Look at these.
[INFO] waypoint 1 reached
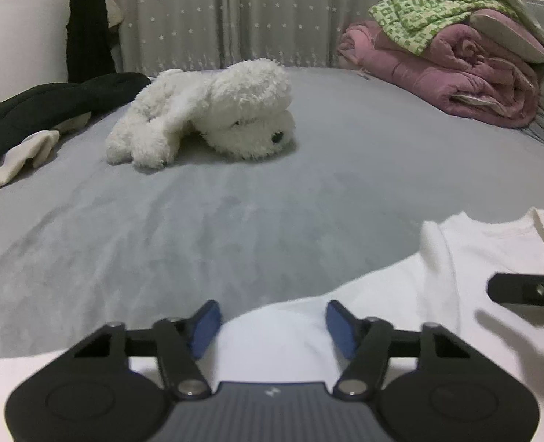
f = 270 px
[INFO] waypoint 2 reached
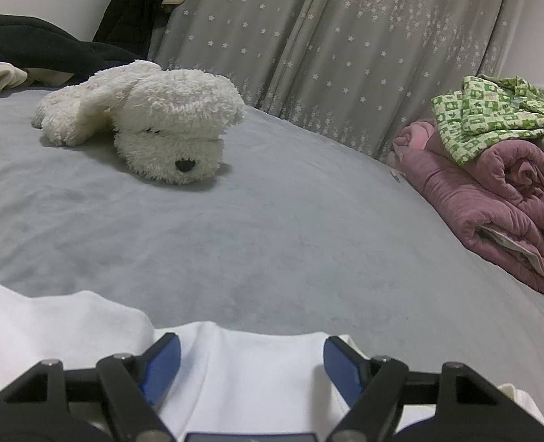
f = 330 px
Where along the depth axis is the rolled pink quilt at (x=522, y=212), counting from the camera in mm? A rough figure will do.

607

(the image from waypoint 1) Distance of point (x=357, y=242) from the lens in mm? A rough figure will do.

203

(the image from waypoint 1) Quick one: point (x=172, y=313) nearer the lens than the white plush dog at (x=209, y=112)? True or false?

true

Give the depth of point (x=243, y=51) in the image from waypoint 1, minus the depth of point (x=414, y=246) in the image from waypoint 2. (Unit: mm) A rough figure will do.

1350

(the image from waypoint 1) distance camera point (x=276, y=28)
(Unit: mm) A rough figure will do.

1718

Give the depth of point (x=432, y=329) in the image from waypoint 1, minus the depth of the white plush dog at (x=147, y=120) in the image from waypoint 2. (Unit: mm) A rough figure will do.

-212

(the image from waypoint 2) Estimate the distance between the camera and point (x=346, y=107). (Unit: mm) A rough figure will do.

2064

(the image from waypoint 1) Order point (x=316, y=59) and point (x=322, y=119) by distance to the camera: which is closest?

point (x=322, y=119)

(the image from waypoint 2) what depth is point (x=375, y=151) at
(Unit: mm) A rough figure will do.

2112

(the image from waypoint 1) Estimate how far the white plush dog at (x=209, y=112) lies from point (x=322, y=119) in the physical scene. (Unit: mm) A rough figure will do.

231

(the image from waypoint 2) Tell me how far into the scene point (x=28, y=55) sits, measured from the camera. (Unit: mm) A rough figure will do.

477

